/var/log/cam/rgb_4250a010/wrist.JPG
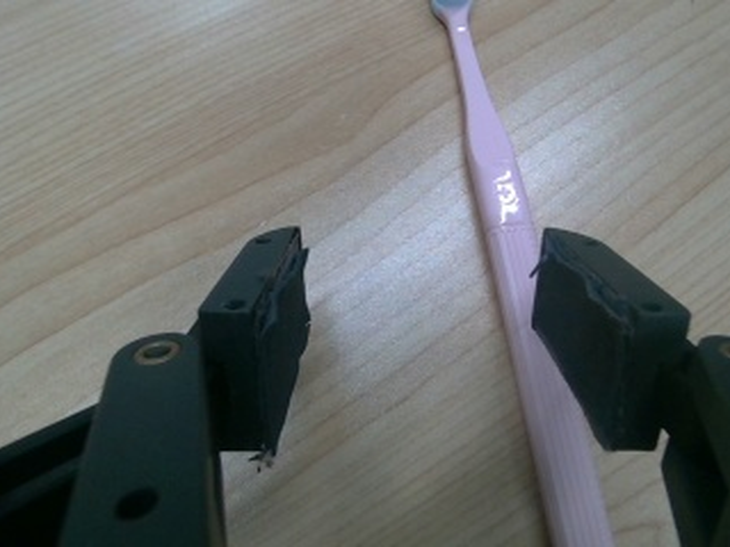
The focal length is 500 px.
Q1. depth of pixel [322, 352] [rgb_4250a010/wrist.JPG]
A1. approximately 12.5 centimeters

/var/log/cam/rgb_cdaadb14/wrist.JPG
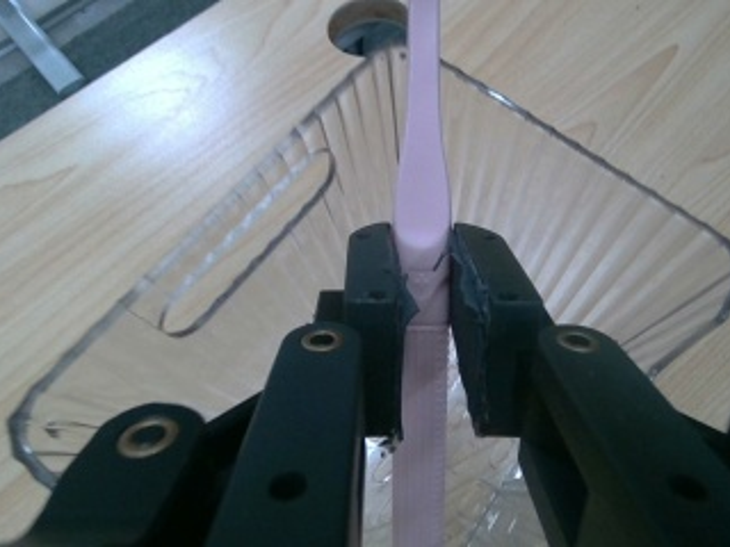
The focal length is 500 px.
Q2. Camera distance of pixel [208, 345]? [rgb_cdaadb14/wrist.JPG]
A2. approximately 21.1 centimeters

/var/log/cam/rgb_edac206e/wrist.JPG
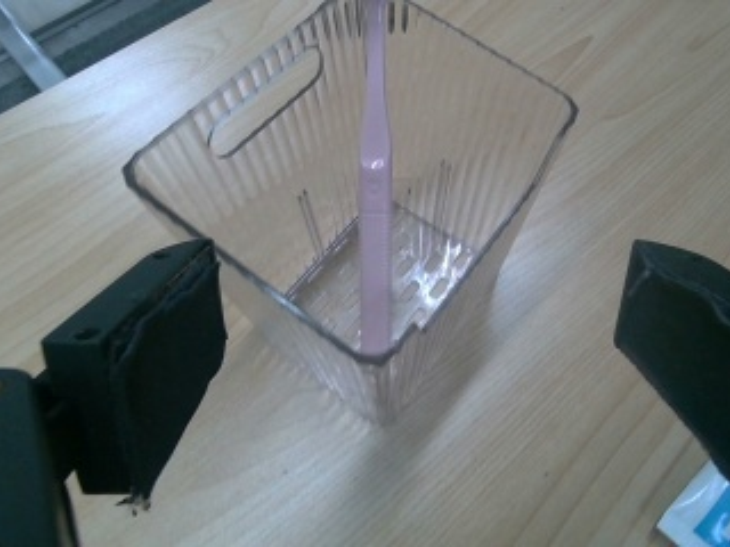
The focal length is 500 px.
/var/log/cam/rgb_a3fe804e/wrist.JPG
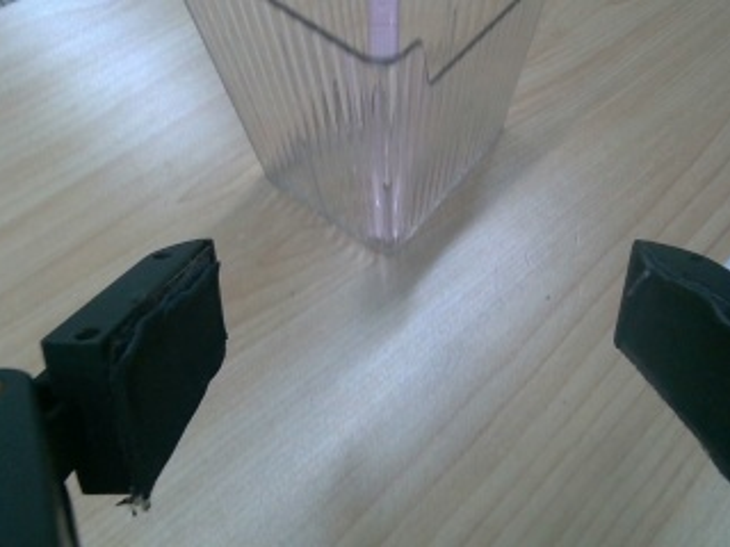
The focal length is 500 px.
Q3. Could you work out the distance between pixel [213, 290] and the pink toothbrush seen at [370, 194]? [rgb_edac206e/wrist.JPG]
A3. approximately 9.9 centimeters

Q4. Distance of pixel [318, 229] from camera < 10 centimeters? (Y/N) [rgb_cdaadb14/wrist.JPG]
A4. N

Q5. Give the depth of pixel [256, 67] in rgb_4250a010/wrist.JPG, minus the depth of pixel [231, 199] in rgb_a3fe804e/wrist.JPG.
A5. -8.7 centimeters

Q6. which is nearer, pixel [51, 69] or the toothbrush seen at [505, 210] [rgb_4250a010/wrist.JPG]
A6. the toothbrush seen at [505, 210]

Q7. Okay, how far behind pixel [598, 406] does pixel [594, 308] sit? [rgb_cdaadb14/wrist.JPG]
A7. approximately 13.8 centimeters

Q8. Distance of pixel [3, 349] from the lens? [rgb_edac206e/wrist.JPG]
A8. approximately 24.1 centimeters

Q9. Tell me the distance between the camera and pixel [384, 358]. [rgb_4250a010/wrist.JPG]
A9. approximately 12.4 centimeters

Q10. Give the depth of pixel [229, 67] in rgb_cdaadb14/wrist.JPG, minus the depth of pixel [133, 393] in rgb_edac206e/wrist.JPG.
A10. 20.9 centimeters

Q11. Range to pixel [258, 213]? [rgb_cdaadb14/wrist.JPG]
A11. approximately 23.6 centimeters

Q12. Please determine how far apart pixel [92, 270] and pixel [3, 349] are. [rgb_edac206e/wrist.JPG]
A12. approximately 5.3 centimeters

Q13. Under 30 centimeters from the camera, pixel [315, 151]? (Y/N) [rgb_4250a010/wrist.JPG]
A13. Y

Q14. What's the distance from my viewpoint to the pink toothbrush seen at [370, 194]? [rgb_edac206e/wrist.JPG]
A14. approximately 18.0 centimeters

